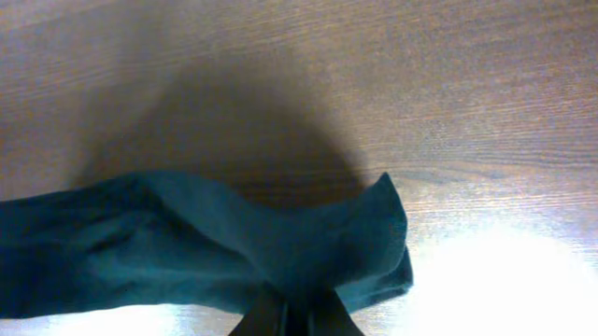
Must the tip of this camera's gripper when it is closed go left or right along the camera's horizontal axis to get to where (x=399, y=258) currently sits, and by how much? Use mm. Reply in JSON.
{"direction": "right", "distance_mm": 105}

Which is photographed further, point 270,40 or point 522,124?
point 270,40

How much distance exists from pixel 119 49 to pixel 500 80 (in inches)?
17.70

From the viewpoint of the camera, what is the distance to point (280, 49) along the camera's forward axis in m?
0.345

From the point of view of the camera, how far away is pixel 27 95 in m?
0.428

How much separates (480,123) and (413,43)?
0.348 ft

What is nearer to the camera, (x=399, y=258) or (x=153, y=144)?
(x=399, y=258)

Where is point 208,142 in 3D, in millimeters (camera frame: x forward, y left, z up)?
(364, 105, 30)

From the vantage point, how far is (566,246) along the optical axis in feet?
0.923

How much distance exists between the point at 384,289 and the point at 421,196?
0.342ft

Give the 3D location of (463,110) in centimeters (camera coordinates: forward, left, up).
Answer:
(30.2, -16.8, 5.6)

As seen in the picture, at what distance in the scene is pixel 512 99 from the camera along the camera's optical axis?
0.292 meters

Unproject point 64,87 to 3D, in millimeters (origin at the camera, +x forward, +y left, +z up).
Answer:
(414, 319, 110)

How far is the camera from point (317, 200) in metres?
0.334

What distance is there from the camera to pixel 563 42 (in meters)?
0.283

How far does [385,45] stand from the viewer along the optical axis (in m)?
0.319

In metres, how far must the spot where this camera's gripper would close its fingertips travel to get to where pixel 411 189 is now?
0.248

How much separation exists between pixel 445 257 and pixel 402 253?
1.68 inches

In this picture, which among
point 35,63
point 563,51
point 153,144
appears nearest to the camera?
point 563,51

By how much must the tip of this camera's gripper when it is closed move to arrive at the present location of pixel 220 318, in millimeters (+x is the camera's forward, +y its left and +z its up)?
(263, 89, -145)

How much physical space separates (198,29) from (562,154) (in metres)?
0.411

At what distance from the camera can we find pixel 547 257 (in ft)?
0.935

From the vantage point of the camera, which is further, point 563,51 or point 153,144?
point 153,144

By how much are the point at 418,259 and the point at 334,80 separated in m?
0.207

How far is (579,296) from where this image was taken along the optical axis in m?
0.279

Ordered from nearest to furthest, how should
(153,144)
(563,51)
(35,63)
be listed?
1. (563,51)
2. (153,144)
3. (35,63)

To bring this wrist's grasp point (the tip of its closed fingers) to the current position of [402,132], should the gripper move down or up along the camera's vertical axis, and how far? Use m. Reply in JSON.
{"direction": "up", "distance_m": 0.071}
